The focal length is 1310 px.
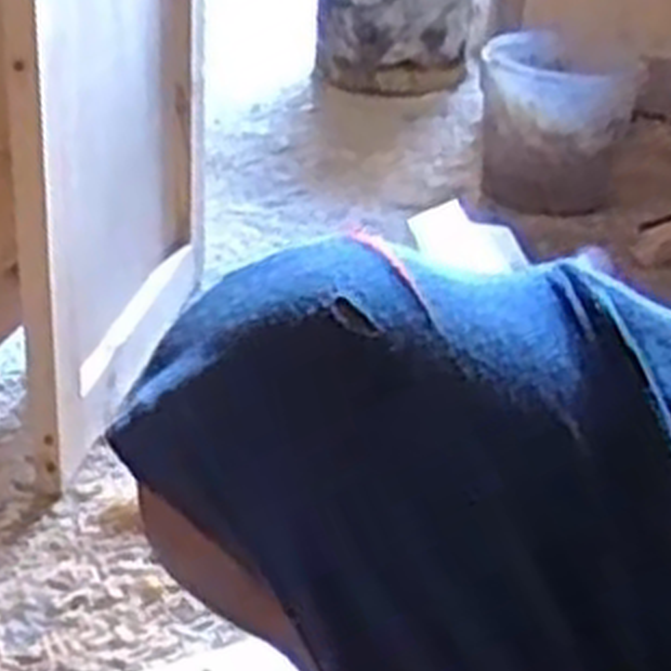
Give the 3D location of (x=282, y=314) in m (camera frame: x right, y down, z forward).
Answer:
(-0.015, -0.006, 0.366)

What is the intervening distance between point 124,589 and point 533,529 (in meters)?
0.597

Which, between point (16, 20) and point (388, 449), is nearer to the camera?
point (388, 449)

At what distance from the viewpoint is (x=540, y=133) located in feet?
5.837

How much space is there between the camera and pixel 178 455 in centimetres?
36.5

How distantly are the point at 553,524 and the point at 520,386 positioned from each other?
48mm

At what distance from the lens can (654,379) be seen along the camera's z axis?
41.5cm

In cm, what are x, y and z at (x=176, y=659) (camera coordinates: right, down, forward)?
(-10.4, 21.3, 84.7)

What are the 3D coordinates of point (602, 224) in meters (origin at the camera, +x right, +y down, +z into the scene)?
(0.347, -0.143, 1.774)

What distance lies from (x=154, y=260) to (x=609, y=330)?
0.973m

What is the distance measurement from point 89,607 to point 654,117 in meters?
1.406

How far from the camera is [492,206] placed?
177.1 cm

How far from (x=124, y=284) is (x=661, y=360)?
93.7cm

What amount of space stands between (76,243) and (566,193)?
808mm

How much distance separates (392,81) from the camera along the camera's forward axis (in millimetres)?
2279

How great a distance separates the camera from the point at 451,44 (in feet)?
7.642

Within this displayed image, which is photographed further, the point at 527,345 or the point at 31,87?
the point at 31,87

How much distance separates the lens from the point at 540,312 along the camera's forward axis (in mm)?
403

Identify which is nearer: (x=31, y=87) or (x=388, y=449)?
(x=388, y=449)

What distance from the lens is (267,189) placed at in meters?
1.816

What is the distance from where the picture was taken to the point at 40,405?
101.1 centimetres
